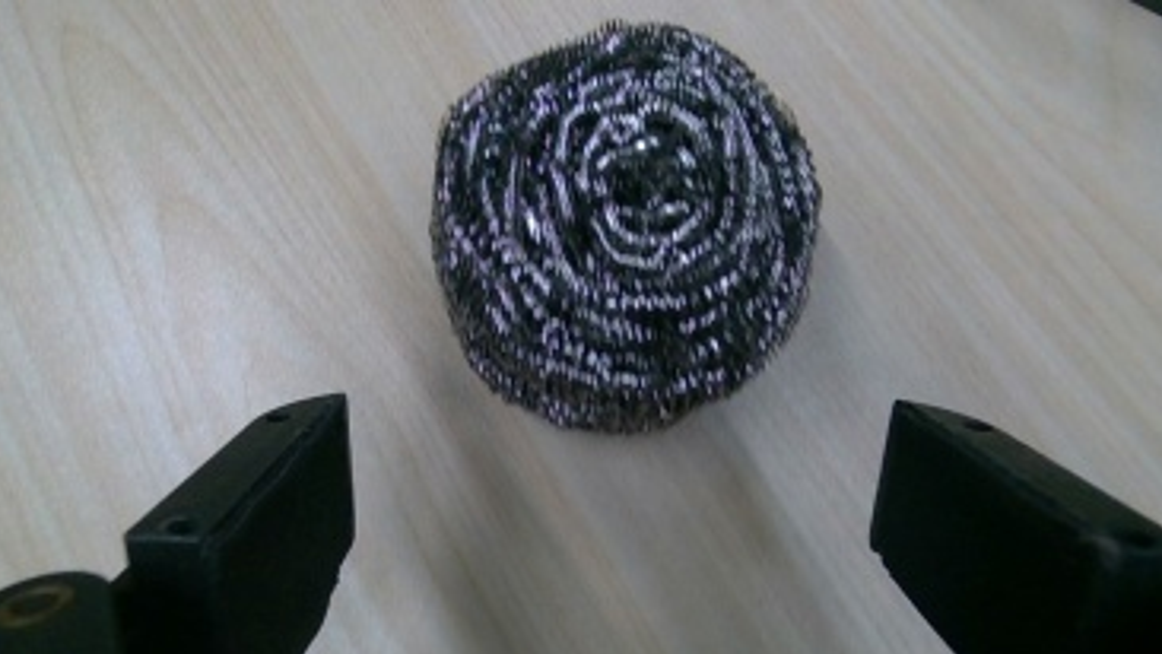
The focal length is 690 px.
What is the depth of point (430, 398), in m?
0.13
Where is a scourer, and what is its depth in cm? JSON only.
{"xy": [627, 223], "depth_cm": 9.3}
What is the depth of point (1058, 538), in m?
0.06
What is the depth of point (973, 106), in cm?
13.5
